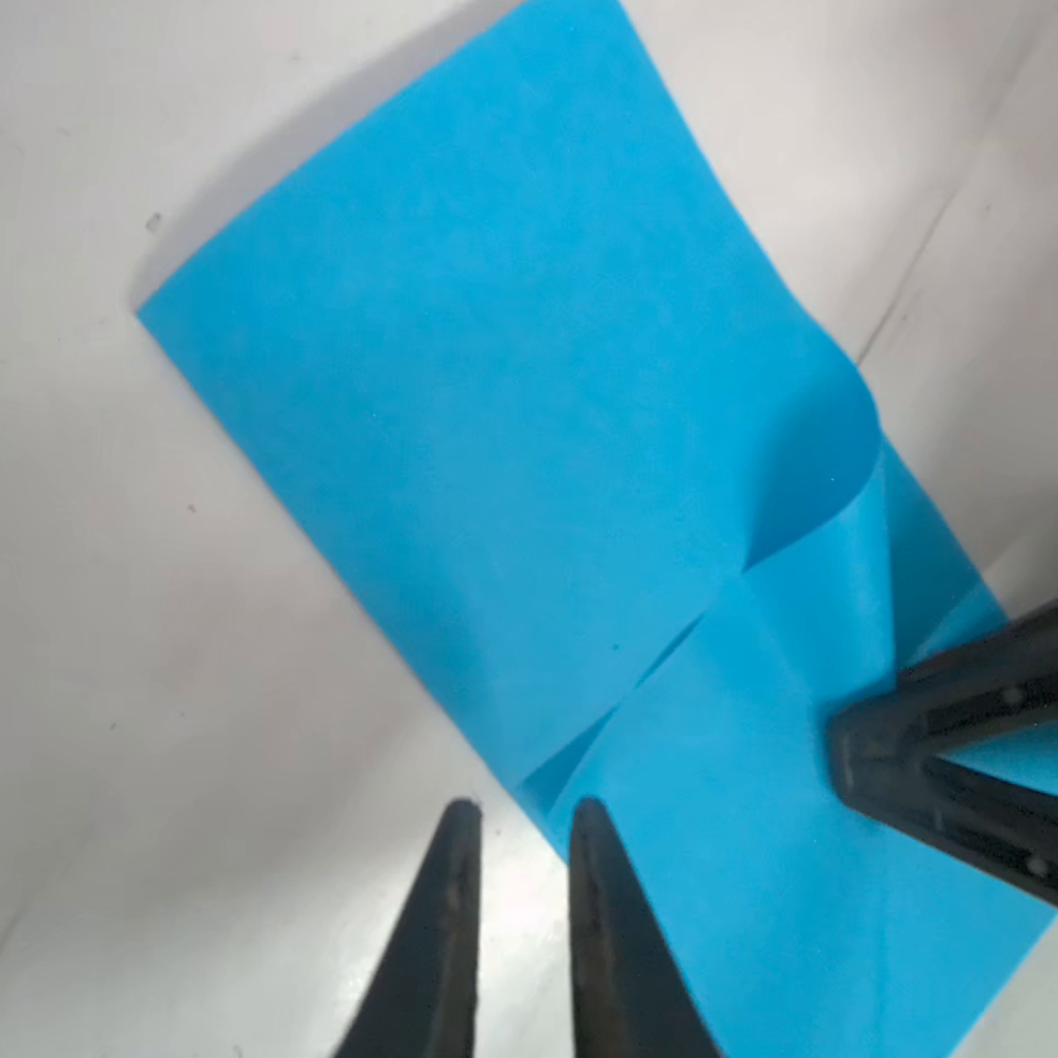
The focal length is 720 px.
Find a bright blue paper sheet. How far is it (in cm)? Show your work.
Pixel: (497, 342)
Opposite edges: (356, 125), (1008, 975)
Span in pixels = sqrt((1008 - 356)^2 + (975 - 125)^2) = 1071 px
Actual span ≈ 19.9 cm
Distance from the camera = focal length * actual span / span in pixels = 720 * 19.9 / 1071 = 13.4 cm
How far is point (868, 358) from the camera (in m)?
0.145
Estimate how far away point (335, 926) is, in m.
0.118
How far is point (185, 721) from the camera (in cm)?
11.4
